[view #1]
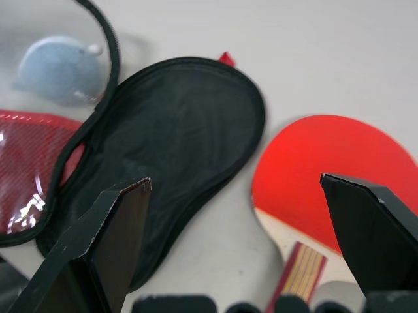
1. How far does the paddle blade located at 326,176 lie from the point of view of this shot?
4.0 inches from the camera.
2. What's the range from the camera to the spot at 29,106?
Close to 11.4 inches.
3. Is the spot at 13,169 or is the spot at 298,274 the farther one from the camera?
The spot at 13,169 sits farther back.
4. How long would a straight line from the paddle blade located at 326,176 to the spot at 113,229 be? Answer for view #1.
My estimate is 3.2 inches.
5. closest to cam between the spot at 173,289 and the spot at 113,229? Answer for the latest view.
That would be the spot at 113,229.
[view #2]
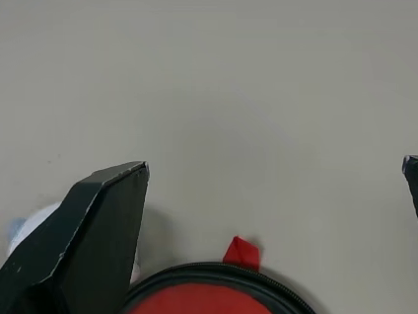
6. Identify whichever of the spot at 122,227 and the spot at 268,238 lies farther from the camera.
The spot at 268,238 is more distant.
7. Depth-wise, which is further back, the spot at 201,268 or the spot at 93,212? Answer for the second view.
The spot at 201,268 is more distant.
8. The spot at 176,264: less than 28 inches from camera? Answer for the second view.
Yes.
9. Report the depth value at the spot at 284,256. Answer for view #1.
About 8.5 inches from the camera.
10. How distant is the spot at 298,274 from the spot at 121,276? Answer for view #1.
Somewhere around 7.1 inches.
